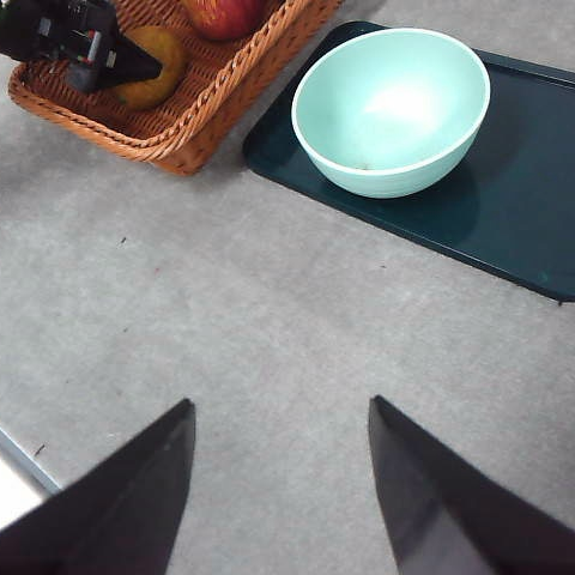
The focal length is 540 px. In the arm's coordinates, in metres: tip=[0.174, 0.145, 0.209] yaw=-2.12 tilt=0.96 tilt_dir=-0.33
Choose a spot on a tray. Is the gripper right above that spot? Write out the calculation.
Tray: pixel (542, 209)
Where the gripper would land: (384, 530)
Offset right in the image ≈ 0.116 m
Offset up in the image ≈ 0.179 m
Image right, in the arm's axes = (cos(yaw), sin(yaw)) = (cos(-2.12), sin(-2.12)) = (-0.522, -0.853)
Image up, in the arm's axes = (-sin(yaw), cos(yaw)) = (0.853, -0.522)
Move = offset right · image right + offset up · image up = 0.116 · (-0.522, -0.853) + 0.179 · (0.853, -0.522) = (0.092, -0.192) m
Goal = tip + move = (0.174, 0.145) + (0.092, -0.192) = (0.266, -0.047) m
Distance to move = √(0.092² + (-0.192)²) = 0.213 m
Lined up (within 0.02 m)? 0.213 ≥ 0.02, so no
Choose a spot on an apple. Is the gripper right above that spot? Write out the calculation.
Apple: pixel (219, 20)
Where the gripper would land: (384, 530)
Offset right in the image ≈ -0.087 m
Offset up in the image ≈ 0.370 m
Image right, in the arm's axes = (cos(yaw), sin(yaw)) = (cos(-2.12), sin(-2.12)) = (-0.522, -0.853)
Image up, in the arm's axes = (-sin(yaw), cos(yaw)) = (0.853, -0.522)
Move = offset right · image right + offset up · image up = -0.087 · (-0.522, -0.853) + 0.370 · (0.853, -0.522) = (0.361, -0.119) m
Goal = tip + move = (0.174, 0.145) + (0.361, -0.119) = (0.535, 0.026) m
Distance to move = √(0.361² + (-0.119)²) = 0.380 m
Lined up (within 0.02 m)? 0.380 ≥ 0.02, so no
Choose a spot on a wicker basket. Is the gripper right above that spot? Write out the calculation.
Wicker basket: pixel (177, 134)
Where the gripper would land: (384, 530)
Offset right in the image ≈ -0.105 m
Offset up in the image ≈ 0.236 m
Image right, in the arm's axes = (cos(yaw), sin(yaw)) = (cos(-2.12), sin(-2.12)) = (-0.522, -0.853)
Image up, in the arm's axes = (-sin(yaw), cos(yaw)) = (0.853, -0.522)
Move = offset right · image right + offset up · image up = -0.105 · (-0.522, -0.853) + 0.236 · (0.853, -0.522) = (0.256, -0.034) m
Goal = tip + move = (0.174, 0.145) + (0.256, -0.034) = (0.430, 0.111) m
Distance to move = √(0.256² + (-0.034)²) = 0.258 m
Lined up (within 0.02 m)? 0.258 ≥ 0.02, so no
